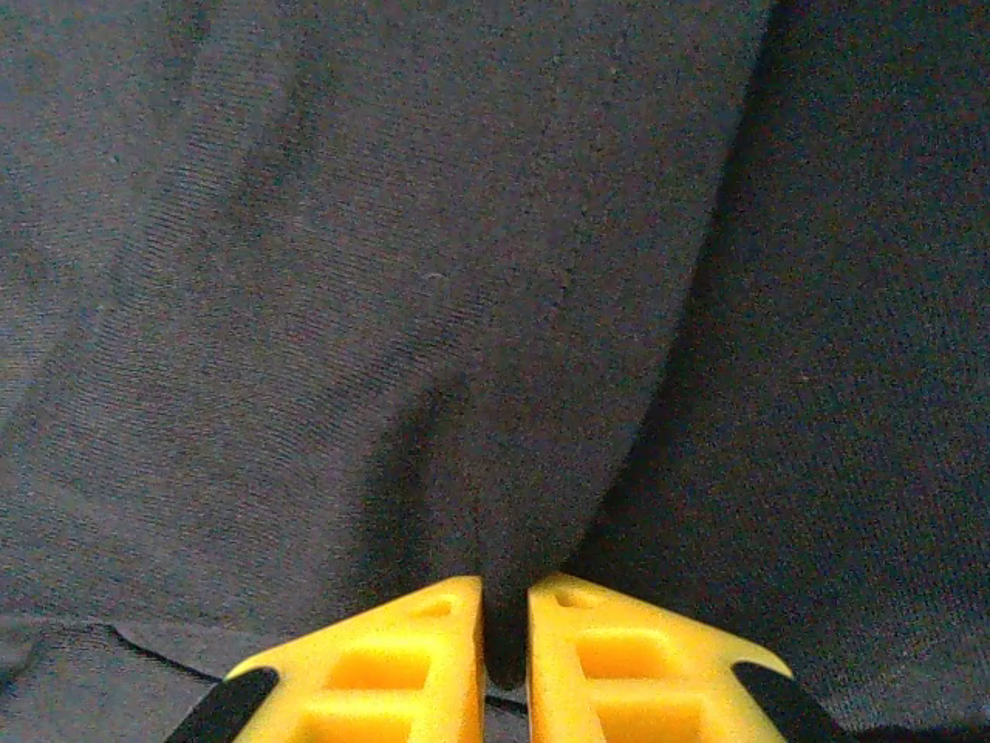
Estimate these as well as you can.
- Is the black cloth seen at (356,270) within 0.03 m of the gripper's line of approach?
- No
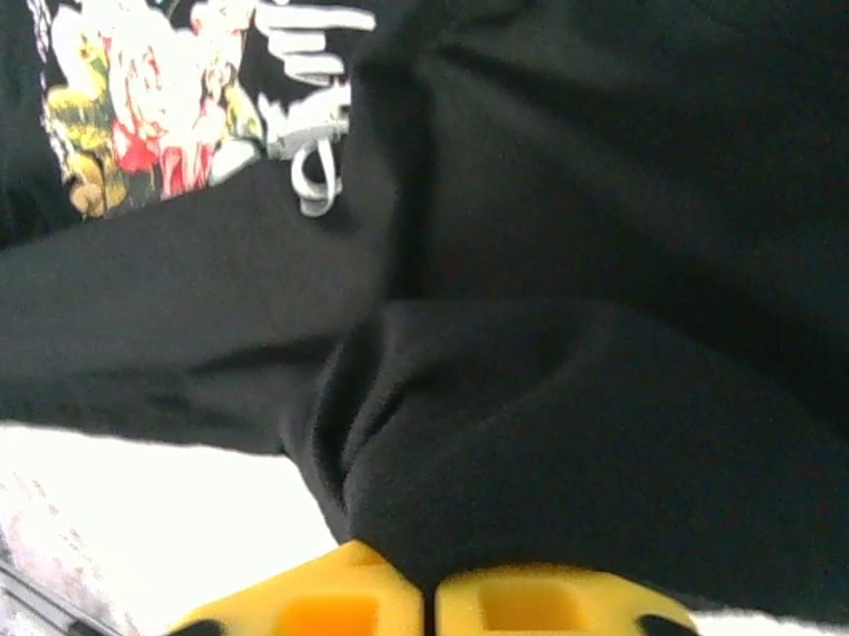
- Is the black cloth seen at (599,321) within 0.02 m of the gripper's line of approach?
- No
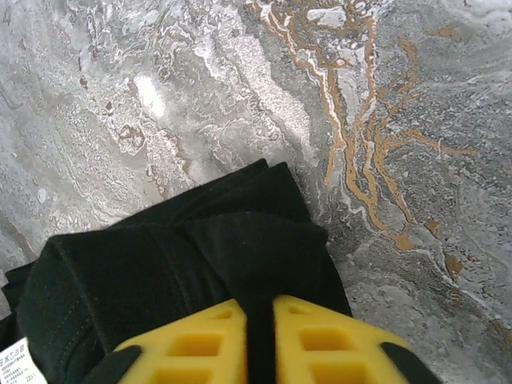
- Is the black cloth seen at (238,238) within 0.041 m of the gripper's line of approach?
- Yes
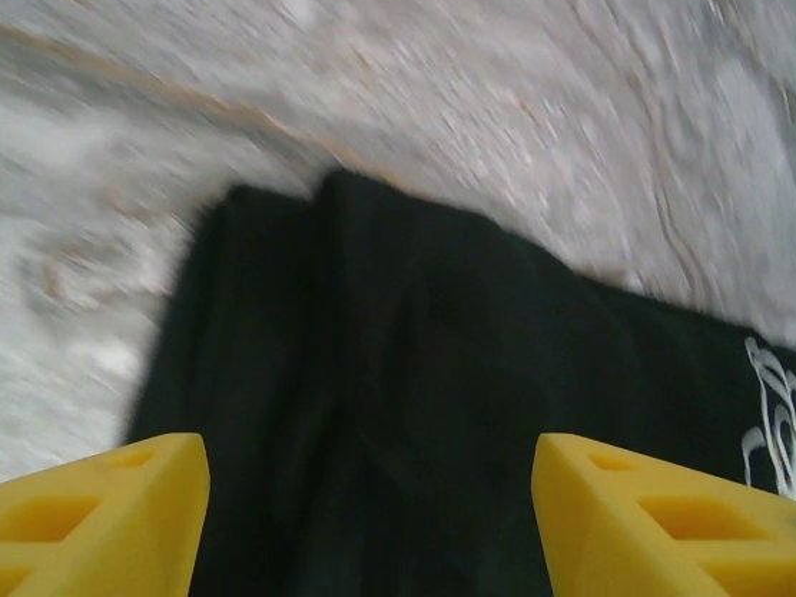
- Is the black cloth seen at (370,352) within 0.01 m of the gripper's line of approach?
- No
